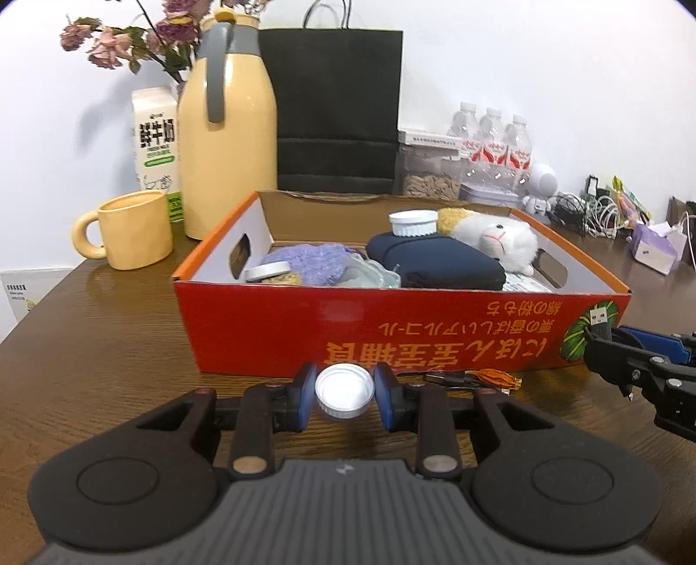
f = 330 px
The camera is separated from the small white bottle cap at (345, 389) by thirteen centimetres.
Between the yellow thermos at (229, 134) and the red cardboard box at (392, 330), the one that lies farther from the camera is the yellow thermos.
From the lens, the milk carton at (155, 139) is about forty centimetres away.
Going straight from the small white bottle cap at (345, 389) to the navy pouch at (435, 265) covers ten centimetres.
The white ramekin at (413, 223) lies at roughly twenty-six centimetres from the camera.
Depth comparison of the small jar at (271, 274) and the navy pouch at (435, 265): the farther is the small jar.
